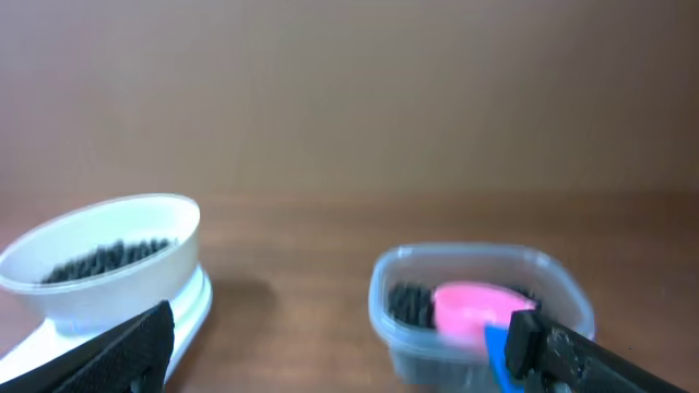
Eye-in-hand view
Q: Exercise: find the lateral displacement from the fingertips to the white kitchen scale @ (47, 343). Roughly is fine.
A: left: 27 centimetres
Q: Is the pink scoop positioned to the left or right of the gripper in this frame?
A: right
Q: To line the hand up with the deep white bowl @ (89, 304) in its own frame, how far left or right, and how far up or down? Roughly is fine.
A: left: 21 centimetres, then down: 12 centimetres
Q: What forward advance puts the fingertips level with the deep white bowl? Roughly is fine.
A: 15 centimetres
